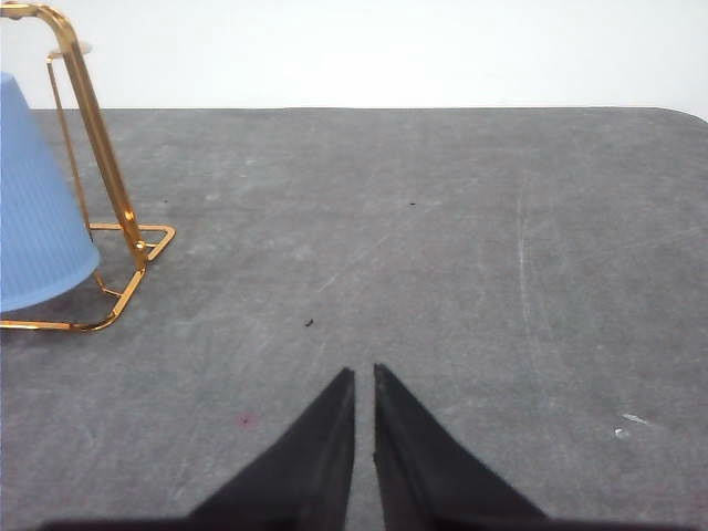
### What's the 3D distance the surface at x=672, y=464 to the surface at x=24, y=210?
About 33.5 cm apart.

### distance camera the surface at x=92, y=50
Approximately 65.8 cm.

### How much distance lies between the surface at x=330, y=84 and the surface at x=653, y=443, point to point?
Estimated: 57.1 cm.

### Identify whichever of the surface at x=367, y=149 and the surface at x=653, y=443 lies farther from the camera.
The surface at x=367, y=149 sits farther back.

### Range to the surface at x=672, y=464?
Approximately 22.9 cm.

